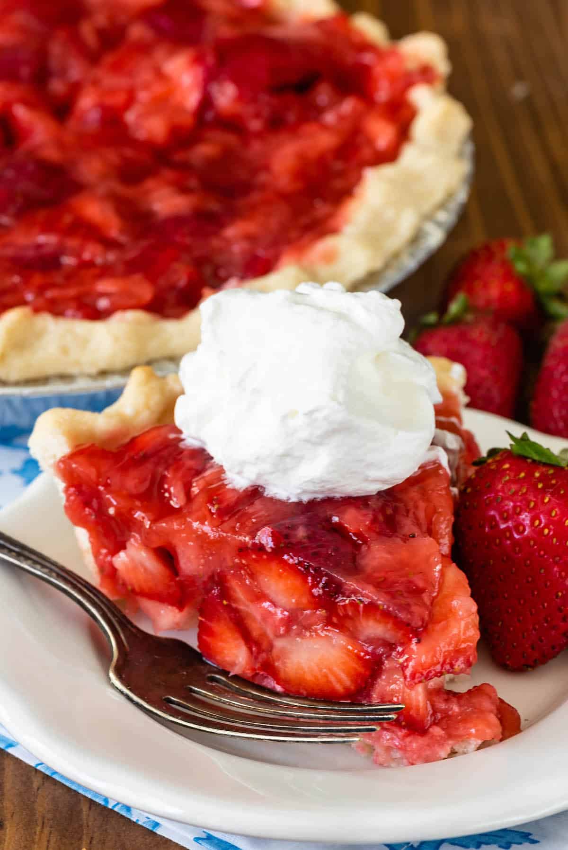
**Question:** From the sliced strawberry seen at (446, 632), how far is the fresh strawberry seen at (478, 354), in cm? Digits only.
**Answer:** 15.4

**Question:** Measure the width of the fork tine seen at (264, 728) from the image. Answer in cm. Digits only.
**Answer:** 0.3

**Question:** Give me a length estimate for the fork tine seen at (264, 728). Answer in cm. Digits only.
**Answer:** 4.7

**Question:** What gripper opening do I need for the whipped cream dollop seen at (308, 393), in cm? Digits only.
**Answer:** 5.6

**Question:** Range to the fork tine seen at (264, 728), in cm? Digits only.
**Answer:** 32.3

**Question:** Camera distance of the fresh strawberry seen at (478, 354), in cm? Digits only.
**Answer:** 46.2

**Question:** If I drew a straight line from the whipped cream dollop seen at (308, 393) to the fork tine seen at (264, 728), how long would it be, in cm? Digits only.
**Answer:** 7.1

